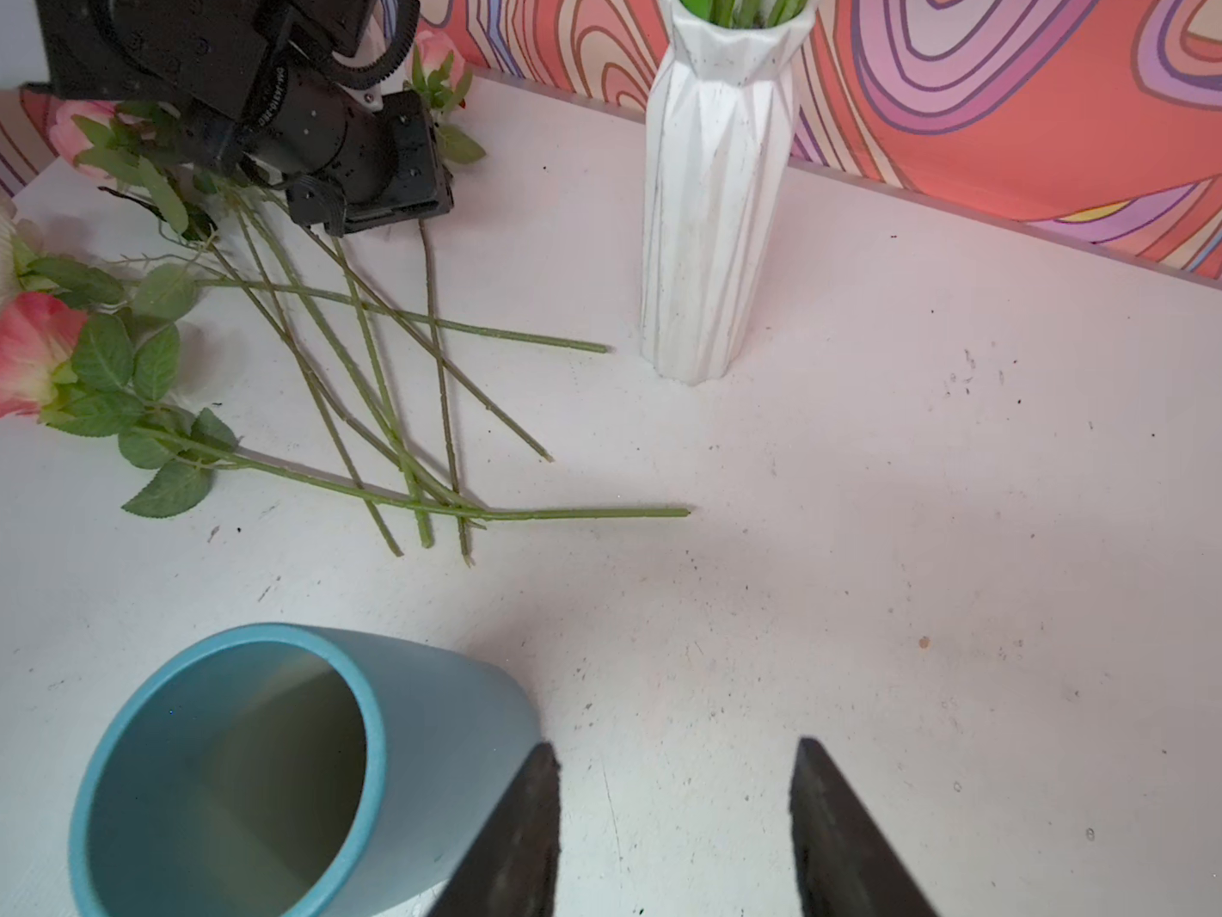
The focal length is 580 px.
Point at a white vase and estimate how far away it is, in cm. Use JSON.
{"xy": [725, 95], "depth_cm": 27.0}
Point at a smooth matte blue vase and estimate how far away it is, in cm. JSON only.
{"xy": [260, 815], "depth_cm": 19.9}
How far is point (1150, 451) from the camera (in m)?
0.452
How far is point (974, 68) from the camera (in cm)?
49.1
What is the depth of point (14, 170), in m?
0.531
